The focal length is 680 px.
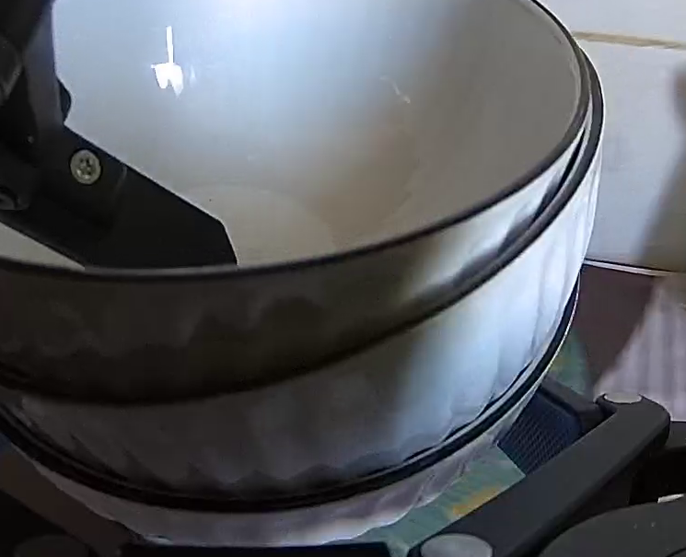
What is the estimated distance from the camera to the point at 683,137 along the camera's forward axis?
1.095 ft

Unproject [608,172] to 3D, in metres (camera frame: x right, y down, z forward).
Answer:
(0.150, -0.055, 0.359)

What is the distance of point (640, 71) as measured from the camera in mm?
328

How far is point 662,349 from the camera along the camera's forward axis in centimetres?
30.5

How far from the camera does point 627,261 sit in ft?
1.231

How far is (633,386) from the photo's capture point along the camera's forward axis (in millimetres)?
282

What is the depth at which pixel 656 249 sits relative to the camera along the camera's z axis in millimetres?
365

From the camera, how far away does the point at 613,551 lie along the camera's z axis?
5.9 cm

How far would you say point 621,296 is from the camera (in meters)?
0.349

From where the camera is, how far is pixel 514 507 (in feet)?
0.225

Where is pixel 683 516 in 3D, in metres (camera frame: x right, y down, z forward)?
(0.037, 0.026, 0.063)
